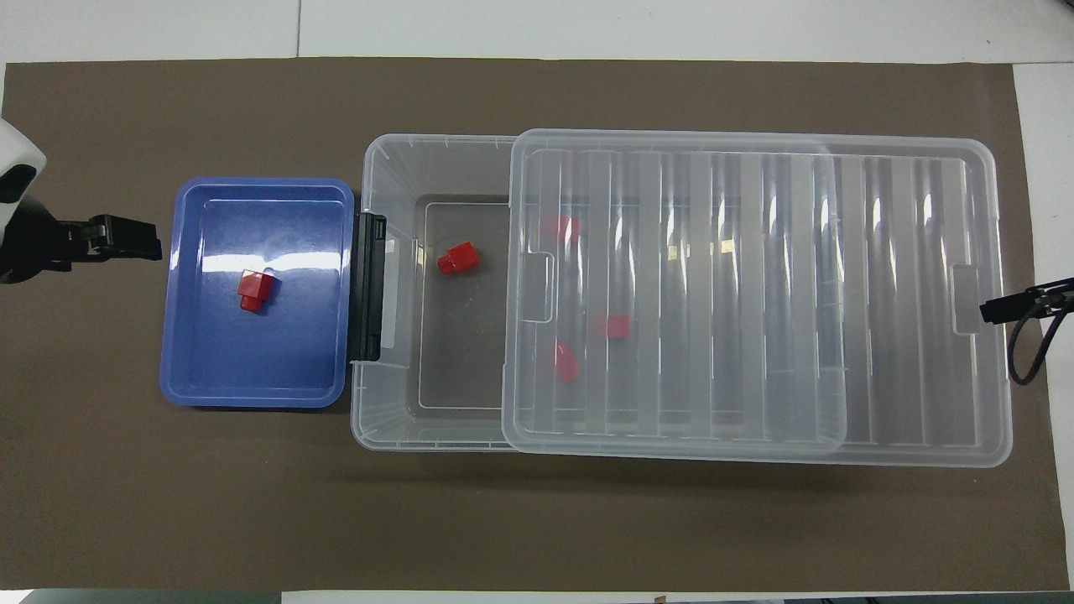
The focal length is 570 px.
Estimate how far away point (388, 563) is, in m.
0.814
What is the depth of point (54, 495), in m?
0.818
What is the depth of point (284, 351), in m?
0.842
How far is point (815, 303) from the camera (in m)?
0.677
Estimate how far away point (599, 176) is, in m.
0.701
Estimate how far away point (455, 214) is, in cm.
87.6
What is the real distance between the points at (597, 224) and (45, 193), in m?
0.853
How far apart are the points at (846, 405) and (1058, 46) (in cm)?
72.9
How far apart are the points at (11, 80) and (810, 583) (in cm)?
143.8
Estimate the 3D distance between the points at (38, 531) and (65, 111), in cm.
62.9
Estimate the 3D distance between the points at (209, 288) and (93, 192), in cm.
24.6
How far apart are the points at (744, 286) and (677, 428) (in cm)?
18.5
